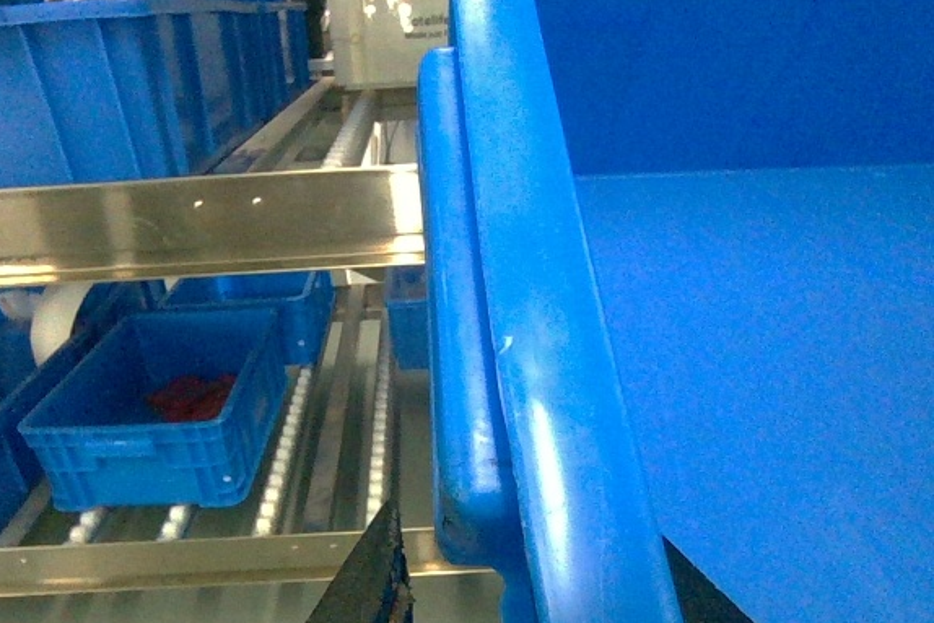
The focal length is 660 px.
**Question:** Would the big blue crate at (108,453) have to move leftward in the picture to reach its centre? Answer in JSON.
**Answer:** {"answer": "no"}

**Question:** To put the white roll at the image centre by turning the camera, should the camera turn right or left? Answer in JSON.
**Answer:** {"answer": "left"}

